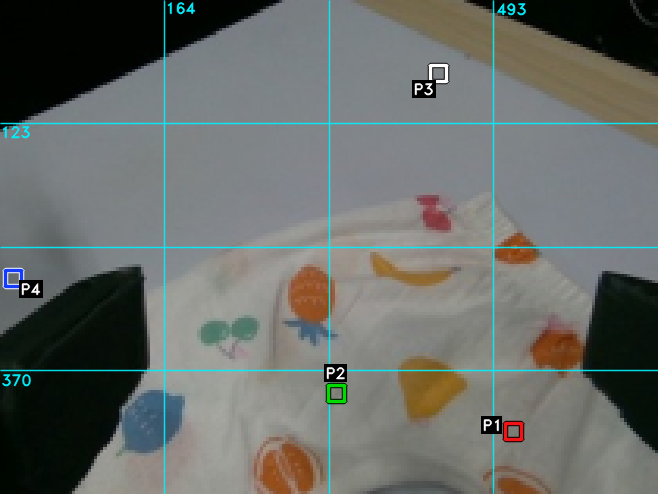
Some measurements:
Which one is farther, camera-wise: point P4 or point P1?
point P4
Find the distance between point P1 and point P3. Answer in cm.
26.3 centimeters
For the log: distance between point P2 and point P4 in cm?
21.3 centimeters
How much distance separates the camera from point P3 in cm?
33.8 centimeters
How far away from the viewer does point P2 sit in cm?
19.4 centimeters
